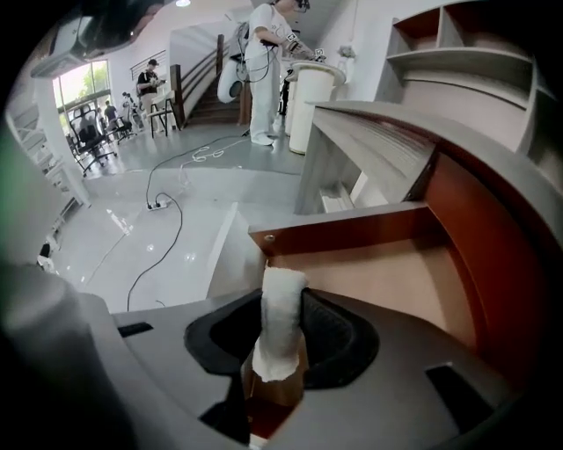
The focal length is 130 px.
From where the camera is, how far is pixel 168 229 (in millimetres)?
727

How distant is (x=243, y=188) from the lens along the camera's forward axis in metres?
0.91

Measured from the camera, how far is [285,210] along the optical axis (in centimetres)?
98.3

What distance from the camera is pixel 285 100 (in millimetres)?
3038

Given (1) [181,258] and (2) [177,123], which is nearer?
(1) [181,258]

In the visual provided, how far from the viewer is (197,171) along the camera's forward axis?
807mm

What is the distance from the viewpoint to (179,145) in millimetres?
1144

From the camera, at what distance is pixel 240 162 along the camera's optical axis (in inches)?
35.13

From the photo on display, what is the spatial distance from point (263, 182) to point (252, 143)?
0.67 meters

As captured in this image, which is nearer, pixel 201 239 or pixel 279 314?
pixel 279 314

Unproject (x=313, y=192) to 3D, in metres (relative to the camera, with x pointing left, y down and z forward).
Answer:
(-0.193, -0.194, 0.812)

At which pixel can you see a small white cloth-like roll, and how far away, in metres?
(280,321), 0.097 metres

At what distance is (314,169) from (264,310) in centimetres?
74.0

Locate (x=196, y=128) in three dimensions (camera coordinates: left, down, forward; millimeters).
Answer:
(1488, -1638, 1749)

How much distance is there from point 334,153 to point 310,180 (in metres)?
0.20

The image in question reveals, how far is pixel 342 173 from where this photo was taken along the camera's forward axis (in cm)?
71.4

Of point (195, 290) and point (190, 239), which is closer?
point (195, 290)

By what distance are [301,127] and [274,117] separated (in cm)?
38.6
